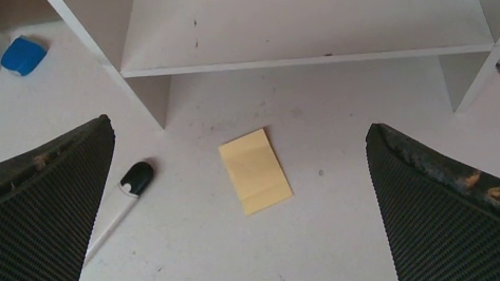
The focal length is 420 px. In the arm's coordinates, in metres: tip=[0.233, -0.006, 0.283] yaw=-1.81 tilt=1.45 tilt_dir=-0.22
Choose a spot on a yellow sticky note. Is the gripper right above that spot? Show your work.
Yellow sticky note: pixel (256, 173)
Where the gripper would land: (293, 261)
Offset right in the image ≈ -0.033 m
Offset up in the image ≈ 0.084 m
Image right, in the arm's axes = (cos(yaw), sin(yaw)) = (cos(-1.81), sin(-1.81)) = (-0.237, -0.972)
Image up, in the arm's axes = (-sin(yaw), cos(yaw)) = (0.972, -0.237)
Move = offset right · image right + offset up · image up = -0.033 · (-0.237, -0.972) + 0.084 · (0.972, -0.237) = (0.089, 0.012) m
Target = tip + move = (0.233, -0.006) + (0.089, 0.012) = (0.322, 0.006) m
Length of the move = √(0.089² + 0.012²) = 0.090 m
Lined up (within 0.02 m)? 0.090 ≥ 0.02, so no
